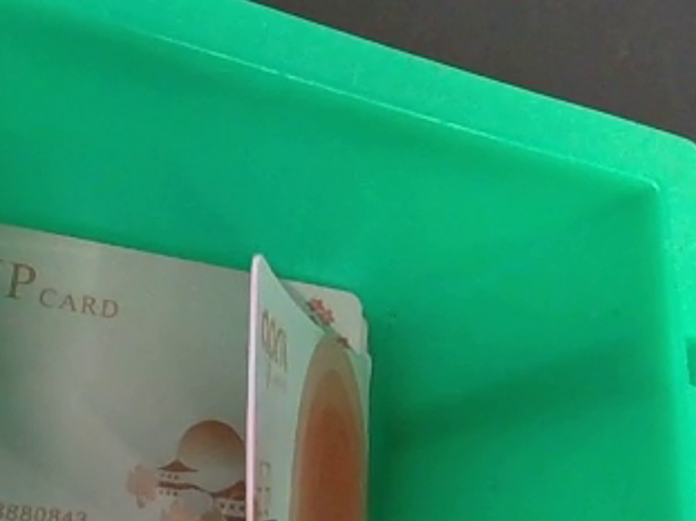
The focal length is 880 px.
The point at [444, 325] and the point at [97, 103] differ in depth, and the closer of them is the point at [97, 103].
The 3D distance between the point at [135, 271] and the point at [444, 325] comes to six centimetres.
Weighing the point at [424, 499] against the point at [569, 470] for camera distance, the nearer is the point at [569, 470].
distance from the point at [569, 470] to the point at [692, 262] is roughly three centimetres
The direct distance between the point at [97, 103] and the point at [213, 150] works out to two centimetres.
